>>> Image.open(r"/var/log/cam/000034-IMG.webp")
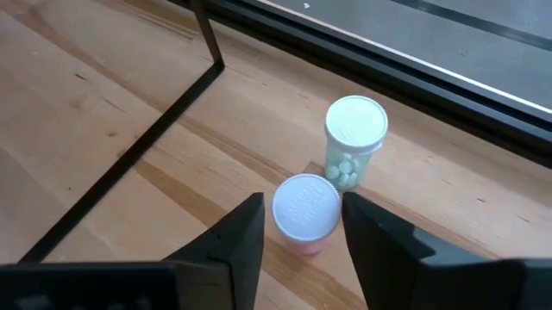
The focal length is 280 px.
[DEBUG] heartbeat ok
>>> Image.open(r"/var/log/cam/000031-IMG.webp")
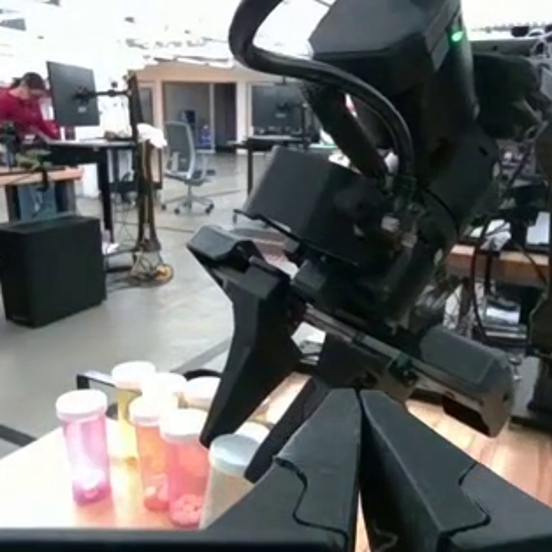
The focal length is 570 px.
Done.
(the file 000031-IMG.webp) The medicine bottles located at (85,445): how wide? 23 mm
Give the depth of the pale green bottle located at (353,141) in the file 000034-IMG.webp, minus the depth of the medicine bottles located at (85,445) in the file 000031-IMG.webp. -208 mm
